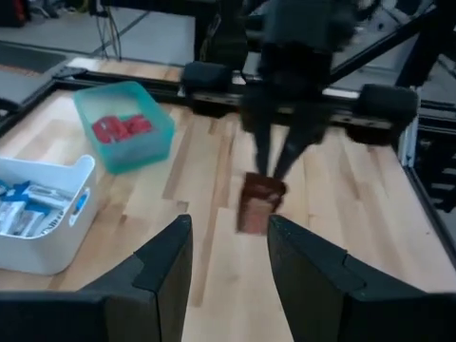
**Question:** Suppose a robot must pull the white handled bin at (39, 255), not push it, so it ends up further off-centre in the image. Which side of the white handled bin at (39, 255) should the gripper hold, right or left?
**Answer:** left

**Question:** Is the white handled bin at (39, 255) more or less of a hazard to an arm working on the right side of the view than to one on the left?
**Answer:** less

